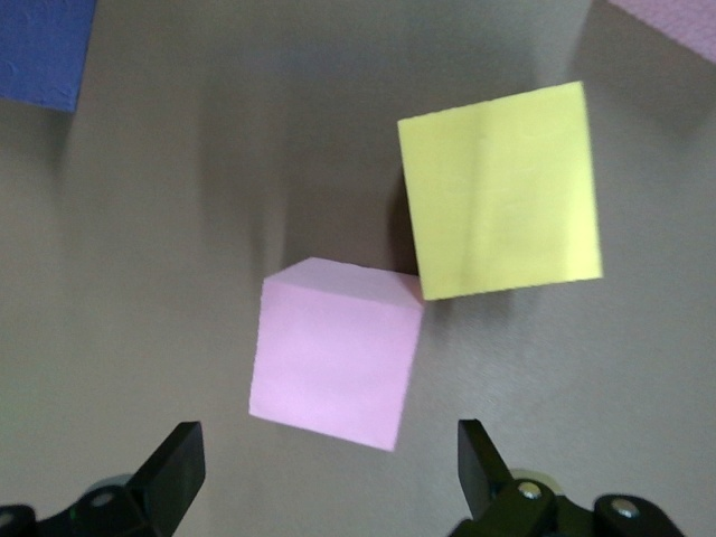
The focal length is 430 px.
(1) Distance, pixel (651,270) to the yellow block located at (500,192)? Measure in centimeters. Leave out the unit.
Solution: 10.1
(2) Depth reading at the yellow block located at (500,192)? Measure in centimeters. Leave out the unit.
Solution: 14.2
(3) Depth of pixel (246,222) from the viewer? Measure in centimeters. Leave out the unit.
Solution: 22.5
